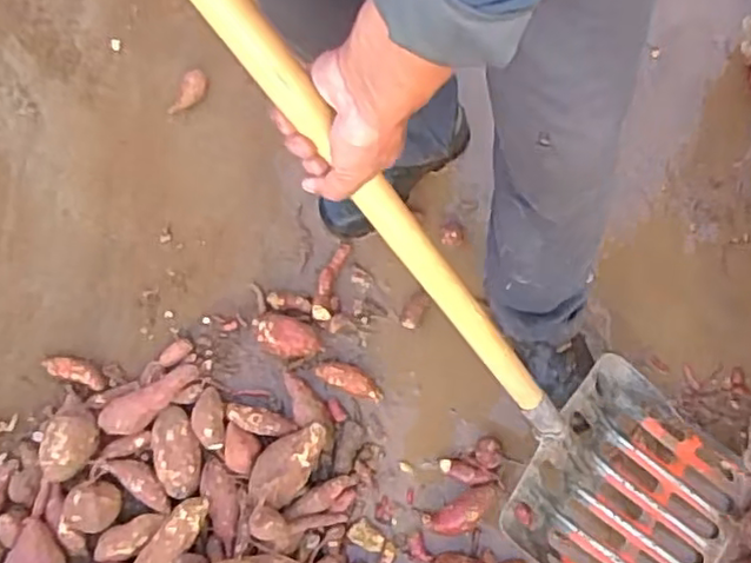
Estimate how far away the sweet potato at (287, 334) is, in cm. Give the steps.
Edge pixels: (253, 320), (319, 353)
Real size: about 11.7 cm
Apparent size = sqrt((319 - 253)^2 + (353 - 320)^2) = 74 px
Focal length: about 730 px
Depth = focal length * real size / apparent size = 730 * 11.7 / 74 = 115.4 cm
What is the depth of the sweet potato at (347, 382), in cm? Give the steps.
Edge pixels: (314, 367), (382, 398)
Real size: about 11.9 cm
Apparent size = sqrt((382 - 314)^2 + (398 - 367)^2) = 75 px
Depth = focal length * real size / apparent size = 730 * 11.9 / 75 = 115.8 cm
